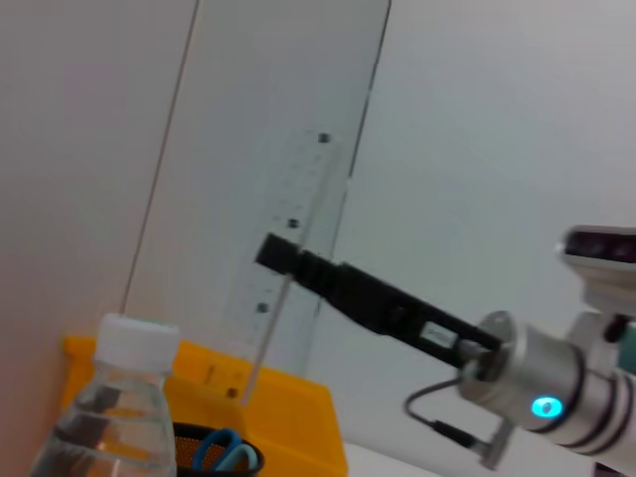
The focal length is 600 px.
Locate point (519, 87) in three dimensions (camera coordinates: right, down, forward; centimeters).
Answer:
(28.7, -21.2, 84.4)

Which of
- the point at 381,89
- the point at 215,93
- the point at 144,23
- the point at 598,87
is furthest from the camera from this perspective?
the point at 381,89

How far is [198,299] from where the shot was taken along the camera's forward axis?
64.7 cm

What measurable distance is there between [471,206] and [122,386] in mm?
683

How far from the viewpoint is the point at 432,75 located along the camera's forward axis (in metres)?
0.901

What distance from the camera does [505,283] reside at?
2.656 feet

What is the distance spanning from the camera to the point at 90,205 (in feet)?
1.641

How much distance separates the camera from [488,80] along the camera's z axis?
0.864 metres

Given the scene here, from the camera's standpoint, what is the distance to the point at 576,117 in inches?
31.72

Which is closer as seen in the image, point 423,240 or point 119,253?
point 119,253

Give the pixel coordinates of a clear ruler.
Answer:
[270,289]

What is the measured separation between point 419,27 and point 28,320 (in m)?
0.707

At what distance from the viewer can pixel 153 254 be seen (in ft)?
1.884

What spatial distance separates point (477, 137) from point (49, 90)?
0.591 m

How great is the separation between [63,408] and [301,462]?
202 millimetres

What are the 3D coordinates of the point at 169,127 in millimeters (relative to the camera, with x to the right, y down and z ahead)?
(-132, -106, 566)

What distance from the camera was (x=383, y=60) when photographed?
3.082 ft

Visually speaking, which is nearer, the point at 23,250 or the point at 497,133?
the point at 23,250
